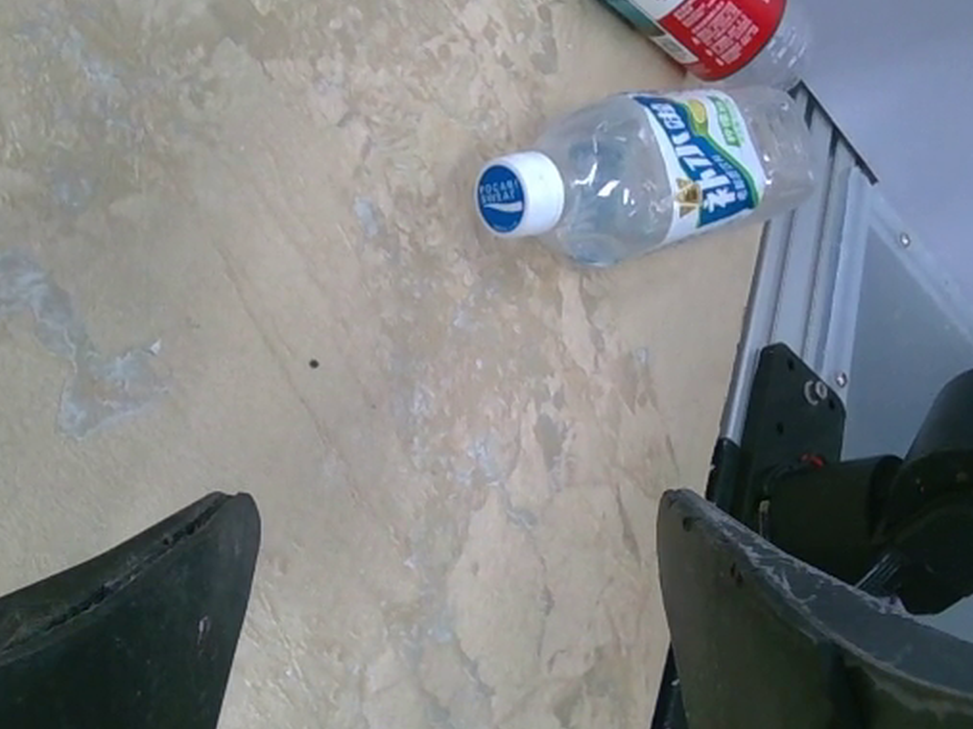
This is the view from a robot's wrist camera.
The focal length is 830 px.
Question: Suppose the bottle at <655, 167> got nudged directly toward the blue label at <498, 183>. Would it move to the left or right in the image?
Answer: Left.

Question: If the image were flipped left-to-right, on which side of the bottle at <655, 167> would the blue label at <498, 183> be, right or left?
Answer: Right.

Question: To approach the red label at <724, 20> from its side facing away from the gripper, should you come in from the right or left, in the camera's view?
Answer: Right.

Question: If someone looks at a mirrored copy of this photo, which side, left or right, should they search for the red label at <724, 20>?
Answer: Left.

